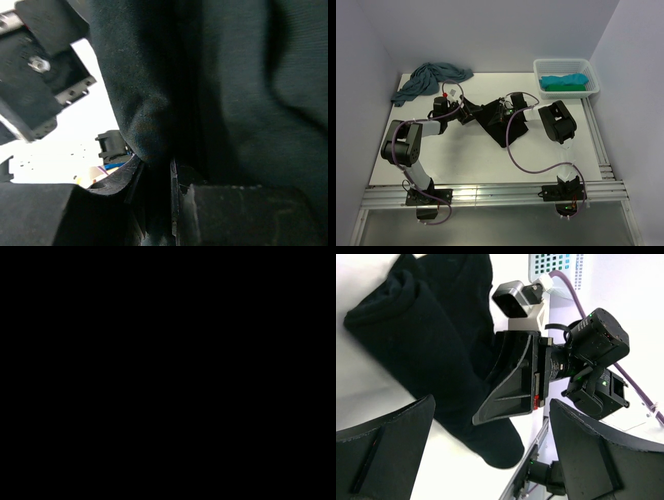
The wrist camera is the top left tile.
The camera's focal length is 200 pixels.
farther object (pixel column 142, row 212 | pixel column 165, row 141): pixel column 165, row 141
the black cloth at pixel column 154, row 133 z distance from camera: 11 cm
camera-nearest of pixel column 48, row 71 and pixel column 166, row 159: pixel column 166, row 159
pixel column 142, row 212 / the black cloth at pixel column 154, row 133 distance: 4 cm
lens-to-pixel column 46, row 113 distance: 19 cm
